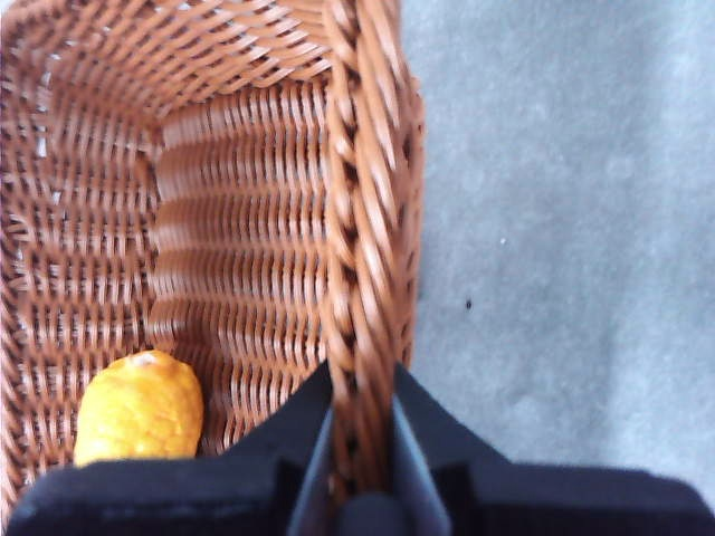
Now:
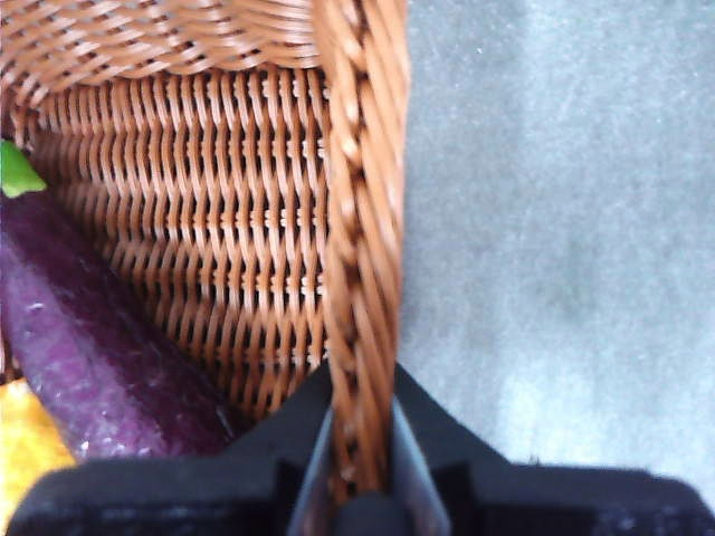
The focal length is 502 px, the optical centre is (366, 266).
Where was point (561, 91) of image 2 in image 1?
out of view
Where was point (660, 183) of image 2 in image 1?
out of view
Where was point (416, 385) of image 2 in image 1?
on the gripper
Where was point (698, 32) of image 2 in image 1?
out of view
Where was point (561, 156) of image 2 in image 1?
out of view
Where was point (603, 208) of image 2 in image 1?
out of view
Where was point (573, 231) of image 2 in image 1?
out of view
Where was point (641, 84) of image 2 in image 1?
out of view
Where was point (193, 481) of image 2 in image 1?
on the gripper
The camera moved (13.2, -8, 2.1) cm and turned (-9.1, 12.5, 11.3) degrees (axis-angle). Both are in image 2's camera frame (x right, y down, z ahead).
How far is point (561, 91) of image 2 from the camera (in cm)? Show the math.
Same point in image 1: out of view, so can't triangulate
Depth ≈ 15.1 cm
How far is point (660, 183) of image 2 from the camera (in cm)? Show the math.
Same point in image 1: out of view, so can't triangulate
Depth ≈ 14.4 cm
